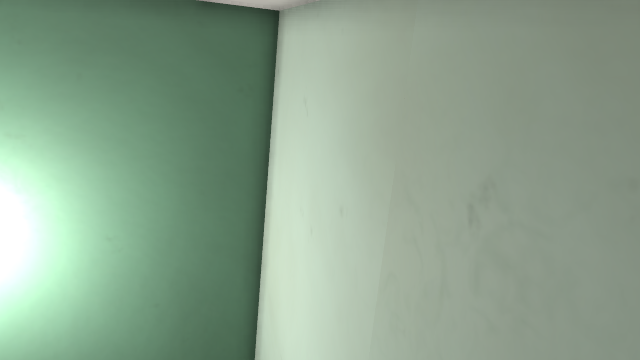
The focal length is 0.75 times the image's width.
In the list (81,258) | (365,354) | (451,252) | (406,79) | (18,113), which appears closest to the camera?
(451,252)

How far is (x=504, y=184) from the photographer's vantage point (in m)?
0.287

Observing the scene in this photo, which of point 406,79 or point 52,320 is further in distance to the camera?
point 52,320

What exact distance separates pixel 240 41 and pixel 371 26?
0.427 m

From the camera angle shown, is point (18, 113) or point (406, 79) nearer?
point (406, 79)

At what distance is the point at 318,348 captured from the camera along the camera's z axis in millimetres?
617

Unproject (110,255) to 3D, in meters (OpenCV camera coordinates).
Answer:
(-0.380, 0.137, 0.876)

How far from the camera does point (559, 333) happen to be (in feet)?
0.806

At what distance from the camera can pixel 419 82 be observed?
15.10 inches

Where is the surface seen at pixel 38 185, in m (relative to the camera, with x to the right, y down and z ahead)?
(-0.472, 0.009, 0.810)

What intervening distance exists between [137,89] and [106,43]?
0.085 meters

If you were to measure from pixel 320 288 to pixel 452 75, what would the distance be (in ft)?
1.171

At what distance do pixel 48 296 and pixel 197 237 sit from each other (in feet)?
0.907

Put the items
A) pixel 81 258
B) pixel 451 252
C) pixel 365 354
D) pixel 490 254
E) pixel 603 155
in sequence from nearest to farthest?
pixel 603 155 → pixel 490 254 → pixel 451 252 → pixel 365 354 → pixel 81 258

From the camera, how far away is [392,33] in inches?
16.93

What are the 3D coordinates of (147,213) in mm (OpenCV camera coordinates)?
(-313, 61, 876)

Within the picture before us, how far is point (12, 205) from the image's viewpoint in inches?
31.73

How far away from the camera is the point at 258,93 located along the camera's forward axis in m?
0.878

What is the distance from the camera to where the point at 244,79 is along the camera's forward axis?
864 millimetres

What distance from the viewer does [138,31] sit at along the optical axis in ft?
2.601

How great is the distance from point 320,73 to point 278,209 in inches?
11.55

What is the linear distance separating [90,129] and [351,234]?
53.2 cm

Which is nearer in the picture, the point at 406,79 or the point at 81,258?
the point at 406,79
